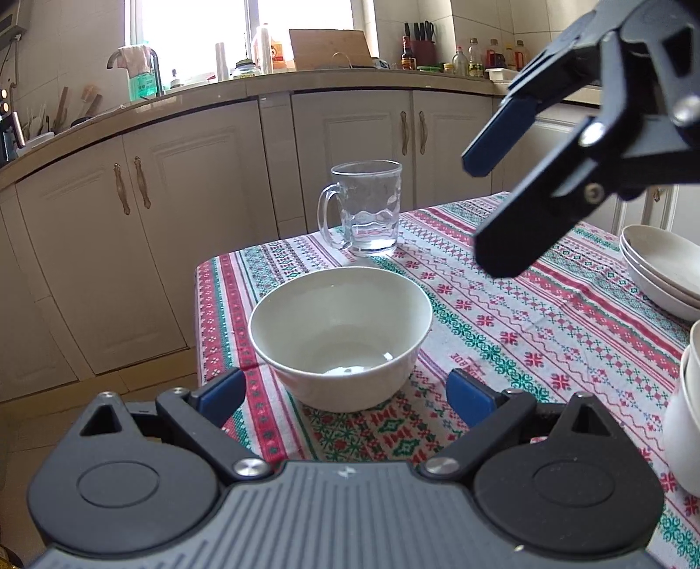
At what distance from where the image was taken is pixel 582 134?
0.061 meters

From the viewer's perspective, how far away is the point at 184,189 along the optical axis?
75.9 cm

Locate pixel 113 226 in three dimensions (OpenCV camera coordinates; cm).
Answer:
(-63.5, -18.6, 70.7)

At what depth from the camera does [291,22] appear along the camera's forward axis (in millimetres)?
1060

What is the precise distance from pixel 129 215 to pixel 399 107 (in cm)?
85.0

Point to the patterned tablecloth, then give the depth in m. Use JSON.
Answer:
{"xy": [547, 333], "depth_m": 0.231}

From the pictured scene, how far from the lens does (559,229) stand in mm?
72

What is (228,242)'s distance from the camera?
879 millimetres

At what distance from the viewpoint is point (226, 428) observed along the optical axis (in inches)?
7.26

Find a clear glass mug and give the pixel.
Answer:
(370, 208)

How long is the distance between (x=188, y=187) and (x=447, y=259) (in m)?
0.714

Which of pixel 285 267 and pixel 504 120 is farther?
pixel 285 267

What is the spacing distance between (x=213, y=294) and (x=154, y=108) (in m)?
0.619

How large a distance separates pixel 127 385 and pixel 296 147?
0.953m

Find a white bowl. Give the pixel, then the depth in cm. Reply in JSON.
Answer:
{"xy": [340, 337], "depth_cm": 24.2}

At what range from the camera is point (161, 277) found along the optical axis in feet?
2.729

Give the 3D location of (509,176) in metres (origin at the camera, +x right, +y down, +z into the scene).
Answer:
(0.609, -0.446, 1.068)

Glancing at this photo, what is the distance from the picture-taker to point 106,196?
2.169 ft

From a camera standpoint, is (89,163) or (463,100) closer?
(89,163)

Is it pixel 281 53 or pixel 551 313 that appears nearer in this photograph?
pixel 551 313
